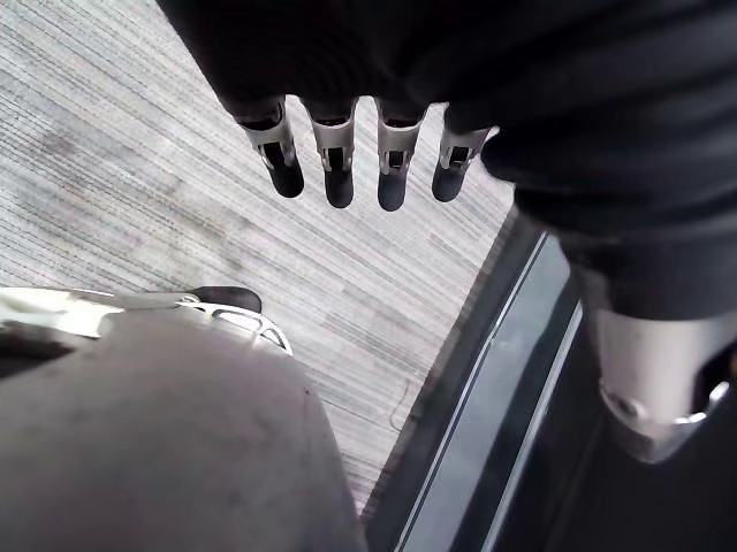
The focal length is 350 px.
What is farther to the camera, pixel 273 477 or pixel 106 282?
pixel 106 282

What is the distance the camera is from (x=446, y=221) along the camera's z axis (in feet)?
2.379

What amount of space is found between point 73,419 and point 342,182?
131 millimetres

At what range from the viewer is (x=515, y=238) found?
749 millimetres

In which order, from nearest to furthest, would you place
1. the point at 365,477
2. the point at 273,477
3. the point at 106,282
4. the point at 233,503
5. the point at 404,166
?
1. the point at 233,503
2. the point at 273,477
3. the point at 404,166
4. the point at 106,282
5. the point at 365,477

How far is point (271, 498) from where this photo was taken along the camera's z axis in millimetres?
113

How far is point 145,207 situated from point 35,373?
0.461m

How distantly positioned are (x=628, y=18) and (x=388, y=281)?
635 millimetres

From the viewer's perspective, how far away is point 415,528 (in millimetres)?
575

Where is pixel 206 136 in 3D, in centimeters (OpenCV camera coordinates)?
(-26.7, -23.3, 54.6)

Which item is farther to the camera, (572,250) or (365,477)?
(365,477)

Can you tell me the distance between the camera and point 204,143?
1.786 ft

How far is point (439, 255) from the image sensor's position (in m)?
0.721

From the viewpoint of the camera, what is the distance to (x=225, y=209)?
0.559m

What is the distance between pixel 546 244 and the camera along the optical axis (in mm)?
662

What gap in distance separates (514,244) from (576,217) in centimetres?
72.2

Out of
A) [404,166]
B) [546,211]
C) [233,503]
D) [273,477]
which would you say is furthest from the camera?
[404,166]

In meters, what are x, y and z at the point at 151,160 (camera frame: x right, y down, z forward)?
(-0.334, -0.186, 0.518)

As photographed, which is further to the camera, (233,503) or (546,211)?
(233,503)

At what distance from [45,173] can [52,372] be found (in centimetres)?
50.2

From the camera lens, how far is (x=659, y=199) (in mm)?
56

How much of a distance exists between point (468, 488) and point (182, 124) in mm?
754

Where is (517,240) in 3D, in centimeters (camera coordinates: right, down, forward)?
(29.1, -9.5, 73.5)
